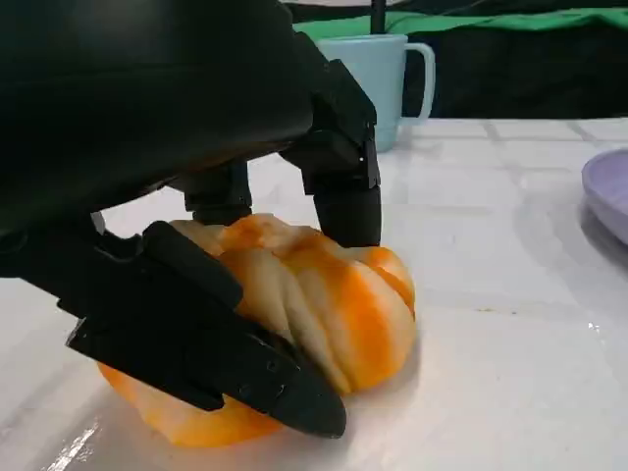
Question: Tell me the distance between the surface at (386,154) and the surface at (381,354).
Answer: around 26.9 cm

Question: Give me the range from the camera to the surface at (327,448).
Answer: around 11.5 cm

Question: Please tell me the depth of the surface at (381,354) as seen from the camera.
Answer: around 11.2 cm

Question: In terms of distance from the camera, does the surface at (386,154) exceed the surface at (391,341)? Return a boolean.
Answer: true

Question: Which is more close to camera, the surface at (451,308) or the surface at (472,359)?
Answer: the surface at (472,359)

